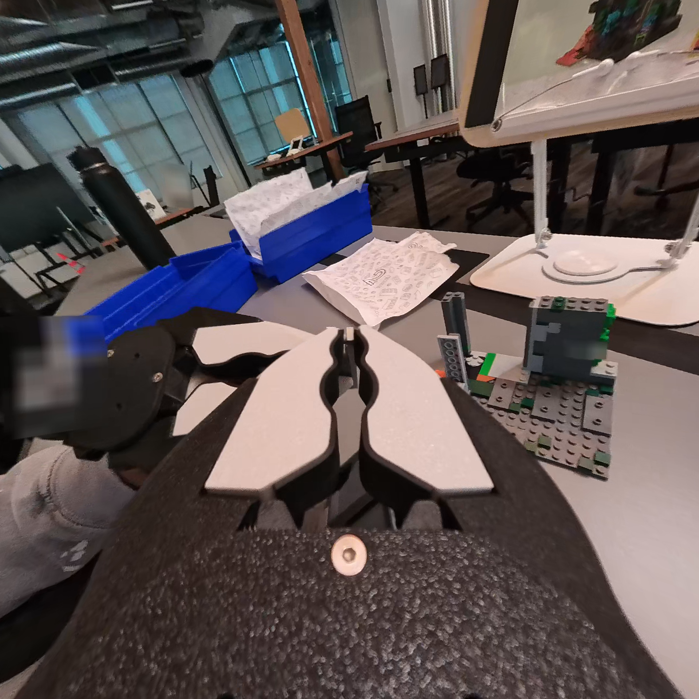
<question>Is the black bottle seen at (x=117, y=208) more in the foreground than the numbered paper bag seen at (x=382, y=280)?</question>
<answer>no</answer>
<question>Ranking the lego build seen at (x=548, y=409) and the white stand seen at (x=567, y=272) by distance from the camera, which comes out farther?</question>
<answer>The white stand.</answer>
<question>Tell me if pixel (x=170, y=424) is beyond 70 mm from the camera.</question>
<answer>yes</answer>
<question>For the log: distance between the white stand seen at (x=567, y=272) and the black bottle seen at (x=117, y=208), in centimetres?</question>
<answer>About 95.1 cm.</answer>
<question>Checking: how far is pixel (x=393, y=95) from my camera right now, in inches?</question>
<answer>The depth is 171.3 in.</answer>
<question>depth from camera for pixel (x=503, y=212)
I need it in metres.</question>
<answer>It's about 2.285 m away.</answer>
